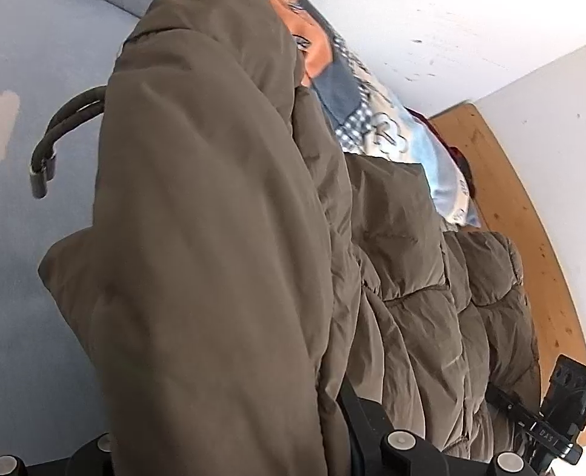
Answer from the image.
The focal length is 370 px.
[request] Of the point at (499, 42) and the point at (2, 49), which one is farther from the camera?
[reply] The point at (499, 42).
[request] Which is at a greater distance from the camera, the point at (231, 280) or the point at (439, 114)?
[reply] The point at (439, 114).
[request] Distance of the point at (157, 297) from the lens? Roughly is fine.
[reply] 60 mm.
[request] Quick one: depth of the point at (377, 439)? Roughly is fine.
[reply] 76 mm.
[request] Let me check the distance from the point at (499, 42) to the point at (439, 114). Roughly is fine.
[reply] 422 mm.
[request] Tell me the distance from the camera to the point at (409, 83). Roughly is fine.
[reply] 1261 mm.
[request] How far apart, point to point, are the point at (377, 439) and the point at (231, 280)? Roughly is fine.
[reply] 51 mm.
